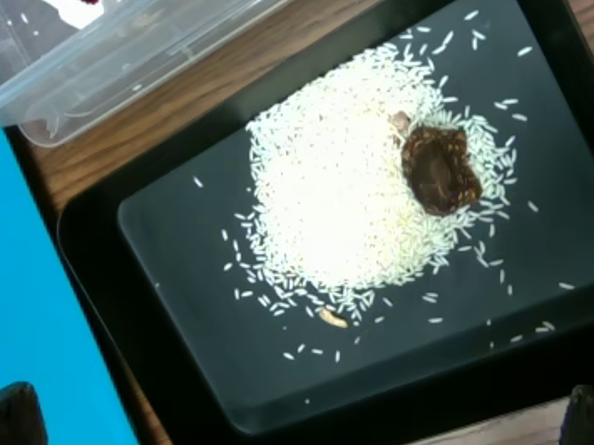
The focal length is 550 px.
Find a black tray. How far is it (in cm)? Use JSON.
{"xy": [268, 417], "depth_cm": 33.1}
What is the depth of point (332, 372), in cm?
31.1
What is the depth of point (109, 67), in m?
0.291
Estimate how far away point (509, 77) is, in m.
0.247
